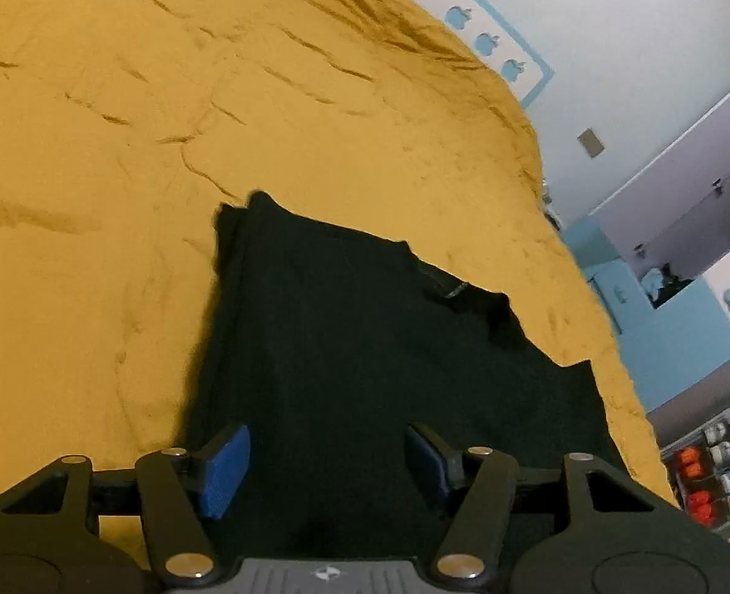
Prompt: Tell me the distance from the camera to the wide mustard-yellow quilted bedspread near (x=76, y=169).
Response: 23.1 cm

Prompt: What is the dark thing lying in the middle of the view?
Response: It looks like a folded black garment, with a small label near its edge.

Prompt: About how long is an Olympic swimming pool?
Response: 50 metres

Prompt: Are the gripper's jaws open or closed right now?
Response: The gripper is open, with a wide gap between its two fingers.

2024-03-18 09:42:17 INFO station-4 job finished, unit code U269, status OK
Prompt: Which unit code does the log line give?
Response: U269

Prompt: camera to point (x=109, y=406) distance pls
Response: 16.5 cm

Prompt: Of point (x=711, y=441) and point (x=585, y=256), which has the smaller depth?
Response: Point (x=711, y=441)

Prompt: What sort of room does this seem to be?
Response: Probably a bedroom

